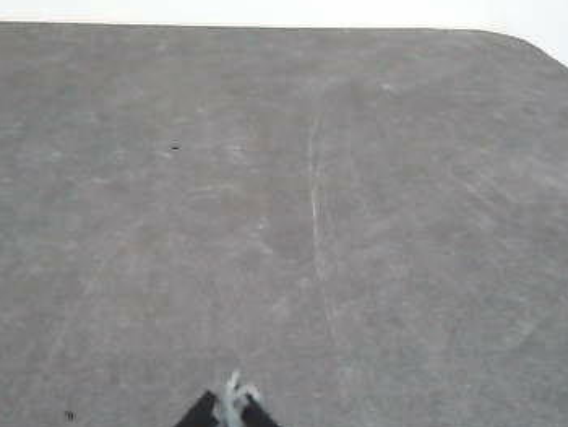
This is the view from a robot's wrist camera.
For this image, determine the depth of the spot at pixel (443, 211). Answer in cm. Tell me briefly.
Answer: The estimated depth of the spot at pixel (443, 211) from the camera is 44.9 centimeters.
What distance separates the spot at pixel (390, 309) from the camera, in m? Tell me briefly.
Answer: The spot at pixel (390, 309) lies at roughly 0.357 meters from the camera.
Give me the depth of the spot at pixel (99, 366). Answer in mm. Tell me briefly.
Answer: The spot at pixel (99, 366) lies at roughly 301 millimeters from the camera.
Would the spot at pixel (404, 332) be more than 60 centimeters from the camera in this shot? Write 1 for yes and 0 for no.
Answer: 0
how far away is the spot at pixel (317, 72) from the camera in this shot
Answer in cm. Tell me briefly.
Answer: The spot at pixel (317, 72) is at a depth of 65.5 centimeters.
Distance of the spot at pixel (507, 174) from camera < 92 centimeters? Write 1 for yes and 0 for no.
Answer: 1
